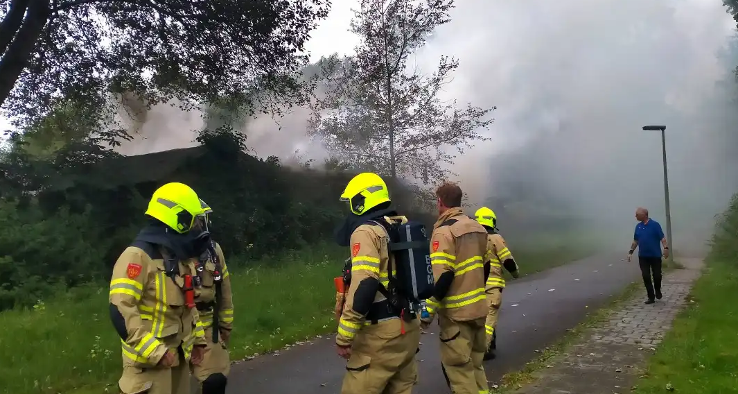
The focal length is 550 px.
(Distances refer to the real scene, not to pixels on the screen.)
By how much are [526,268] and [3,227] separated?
1228 cm

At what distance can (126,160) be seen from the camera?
13.0 meters

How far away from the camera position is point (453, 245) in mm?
3754

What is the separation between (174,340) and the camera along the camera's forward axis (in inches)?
110

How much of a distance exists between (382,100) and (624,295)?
824cm

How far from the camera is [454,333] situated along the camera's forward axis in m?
3.69

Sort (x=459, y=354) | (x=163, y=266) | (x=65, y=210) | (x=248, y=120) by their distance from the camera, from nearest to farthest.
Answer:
(x=163, y=266) → (x=459, y=354) → (x=65, y=210) → (x=248, y=120)

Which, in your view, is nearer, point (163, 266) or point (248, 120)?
point (163, 266)

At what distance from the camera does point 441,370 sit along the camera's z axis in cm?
540

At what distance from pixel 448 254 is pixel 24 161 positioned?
10736 mm

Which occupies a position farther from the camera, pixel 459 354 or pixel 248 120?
pixel 248 120

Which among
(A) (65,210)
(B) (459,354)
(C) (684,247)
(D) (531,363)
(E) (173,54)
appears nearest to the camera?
(B) (459,354)

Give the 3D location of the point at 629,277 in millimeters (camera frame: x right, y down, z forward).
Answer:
(6439, 1977, 13595)

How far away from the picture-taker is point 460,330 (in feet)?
12.2

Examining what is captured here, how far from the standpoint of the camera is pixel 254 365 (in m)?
5.75

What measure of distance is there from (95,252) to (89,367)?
224 inches

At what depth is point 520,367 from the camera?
5534 mm

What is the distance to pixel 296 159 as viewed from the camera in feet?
57.8

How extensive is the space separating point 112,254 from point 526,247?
15.2 m

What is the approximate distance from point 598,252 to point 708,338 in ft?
59.8

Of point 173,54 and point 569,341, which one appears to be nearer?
point 569,341

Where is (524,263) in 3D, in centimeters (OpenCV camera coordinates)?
(470, 199, 1660)

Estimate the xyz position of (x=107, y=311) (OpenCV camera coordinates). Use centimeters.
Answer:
(-345, 151, 728)
